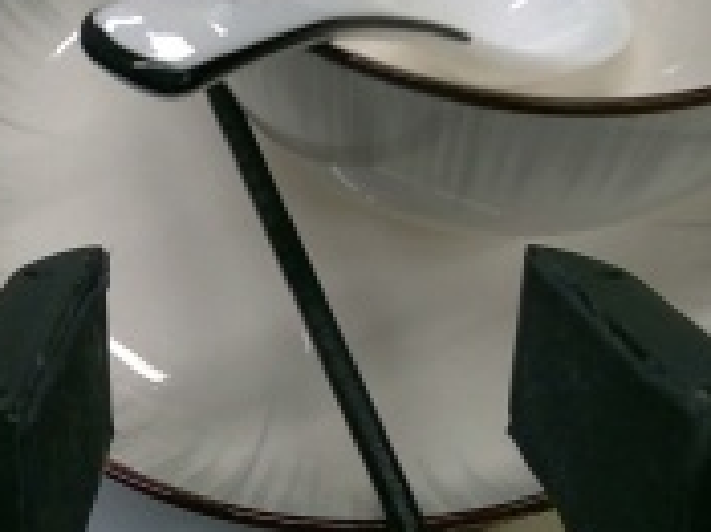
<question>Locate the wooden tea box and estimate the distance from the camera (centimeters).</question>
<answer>No wooden tea box in this image</answer>
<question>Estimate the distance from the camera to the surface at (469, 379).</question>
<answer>~16.4 cm</answer>
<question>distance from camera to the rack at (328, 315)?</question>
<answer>Not in view</answer>
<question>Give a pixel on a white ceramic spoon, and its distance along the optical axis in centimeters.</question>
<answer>(278, 18), 10.5 cm</answer>
